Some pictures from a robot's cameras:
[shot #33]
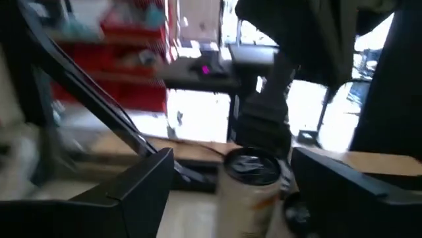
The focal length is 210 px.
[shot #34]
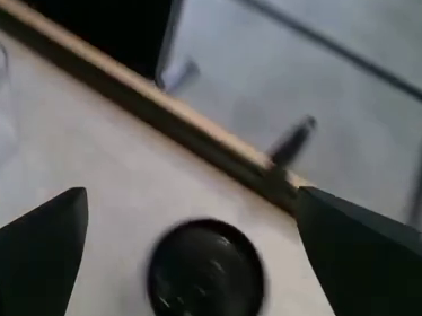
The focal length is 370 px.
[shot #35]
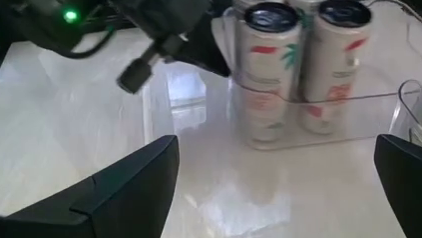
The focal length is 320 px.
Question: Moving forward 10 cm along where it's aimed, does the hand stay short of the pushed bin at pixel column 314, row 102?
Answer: Yes.

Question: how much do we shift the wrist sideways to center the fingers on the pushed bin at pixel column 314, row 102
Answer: Right: 6.6 cm.

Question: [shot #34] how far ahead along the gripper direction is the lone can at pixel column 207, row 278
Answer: 3.7 cm.

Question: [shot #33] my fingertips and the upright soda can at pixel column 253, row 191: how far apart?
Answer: 7.8 cm.

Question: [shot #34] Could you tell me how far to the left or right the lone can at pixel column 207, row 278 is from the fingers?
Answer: Right: 1.0 cm.

